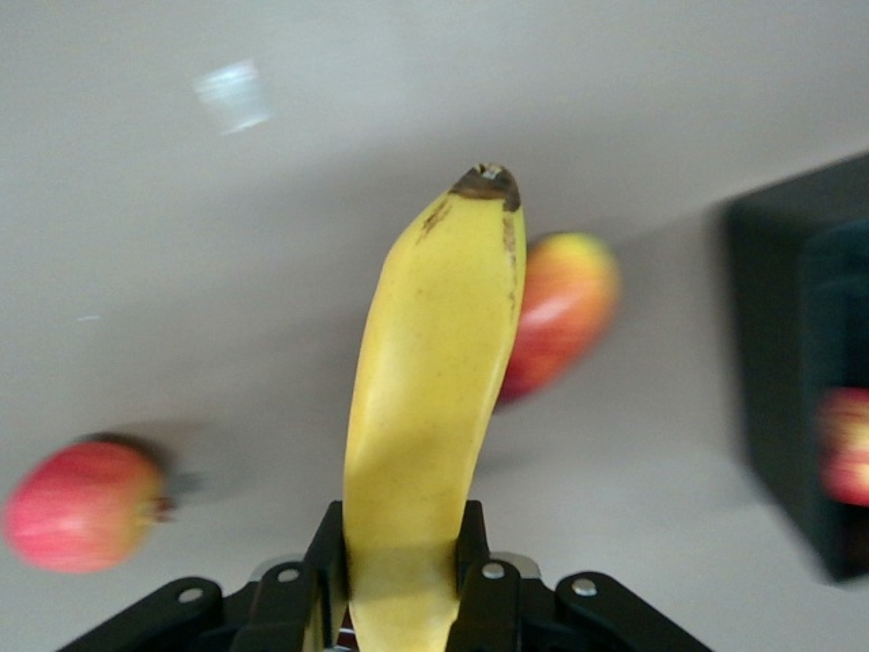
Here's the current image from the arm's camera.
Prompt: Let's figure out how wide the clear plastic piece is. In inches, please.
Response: 1.3 inches.

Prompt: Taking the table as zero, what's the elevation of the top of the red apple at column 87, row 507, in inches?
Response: 2.6 inches.

